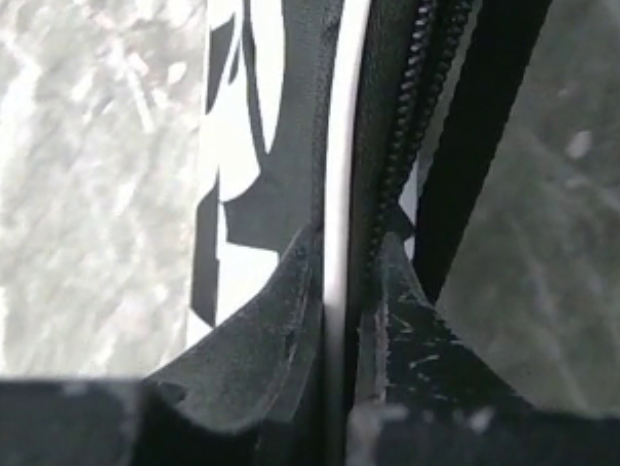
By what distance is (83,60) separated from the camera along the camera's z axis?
305 mm

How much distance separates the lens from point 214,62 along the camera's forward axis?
0.271m

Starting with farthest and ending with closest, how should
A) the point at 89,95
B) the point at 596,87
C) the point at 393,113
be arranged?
1. the point at 89,95
2. the point at 596,87
3. the point at 393,113

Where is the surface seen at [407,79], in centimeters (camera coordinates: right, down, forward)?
(1.4, -2.2, 11.1)

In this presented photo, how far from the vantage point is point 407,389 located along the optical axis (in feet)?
0.259

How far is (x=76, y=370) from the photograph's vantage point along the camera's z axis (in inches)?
12.23

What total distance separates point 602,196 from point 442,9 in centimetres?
12.5

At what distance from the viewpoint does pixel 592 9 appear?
8.43 inches

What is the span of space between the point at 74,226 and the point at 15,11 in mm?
90

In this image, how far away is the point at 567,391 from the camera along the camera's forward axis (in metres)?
0.223

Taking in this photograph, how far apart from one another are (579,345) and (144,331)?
15.2 centimetres

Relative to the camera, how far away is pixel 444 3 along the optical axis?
109 mm

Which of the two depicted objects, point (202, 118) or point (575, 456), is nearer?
point (575, 456)

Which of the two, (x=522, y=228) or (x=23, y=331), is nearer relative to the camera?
(x=522, y=228)

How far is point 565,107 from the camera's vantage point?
21.9 cm

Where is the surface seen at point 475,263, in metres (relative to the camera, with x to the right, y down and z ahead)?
(0.049, 0.009, 0.234)

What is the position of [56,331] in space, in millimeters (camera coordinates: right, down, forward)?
(-94, 36, 315)

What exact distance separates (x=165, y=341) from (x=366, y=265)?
182 millimetres

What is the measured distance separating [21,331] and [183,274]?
0.263 feet

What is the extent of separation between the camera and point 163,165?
288 millimetres

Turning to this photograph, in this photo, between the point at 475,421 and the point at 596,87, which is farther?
the point at 596,87

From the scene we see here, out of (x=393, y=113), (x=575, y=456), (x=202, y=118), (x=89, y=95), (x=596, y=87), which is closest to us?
(x=575, y=456)

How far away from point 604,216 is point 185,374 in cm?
16.3
